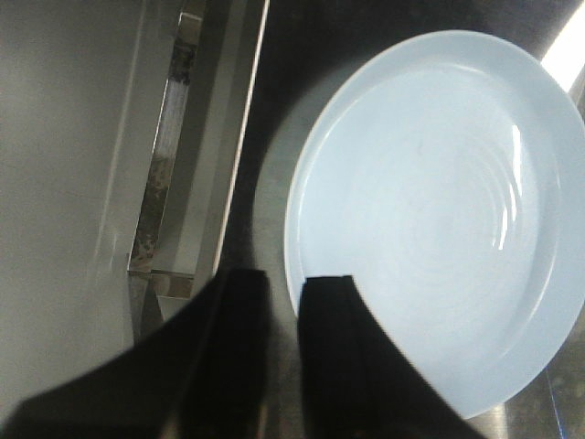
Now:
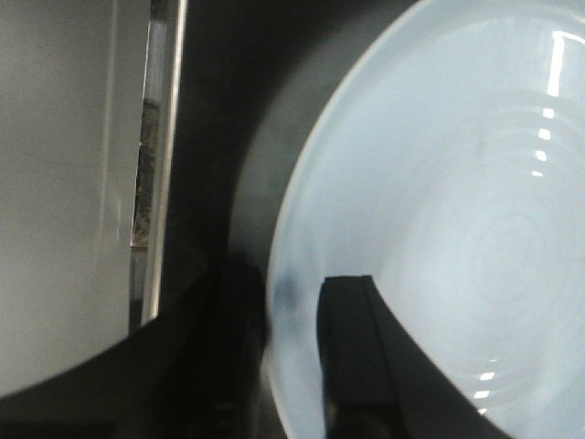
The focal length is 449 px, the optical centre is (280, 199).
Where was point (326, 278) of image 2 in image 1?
moved
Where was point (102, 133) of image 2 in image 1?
[108, 168]
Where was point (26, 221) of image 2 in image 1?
[28, 244]
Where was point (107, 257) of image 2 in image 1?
[99, 283]
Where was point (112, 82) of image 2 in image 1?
[123, 123]
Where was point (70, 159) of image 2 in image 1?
[76, 189]
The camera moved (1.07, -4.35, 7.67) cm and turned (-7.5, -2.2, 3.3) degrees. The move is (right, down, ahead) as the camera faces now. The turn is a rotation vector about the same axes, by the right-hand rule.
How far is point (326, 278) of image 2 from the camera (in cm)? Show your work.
Match in image 1: it moved, so can't triangulate
Estimated depth ≈ 10.5 cm
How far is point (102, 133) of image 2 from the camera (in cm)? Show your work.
Match in image 1: (108, 168)
Lens distortion: small
With the camera's turn undone = (108, 168) rotated by (7.5, 2.2, -3.3) degrees = (122, 119)
Shift in x = 122 − 102 = 20 px
Pixels from centre = 122 − 280 = -158 px
Depth = (focal length × move right − pixels from centre × move ahead) ÷ shift = (449 × 1.07 − (-158) × 7.67) ÷ 20 = (480.43 − (-1211.86)) ÷ 20 = 1692.29 ÷ 20 = 84.6 cm
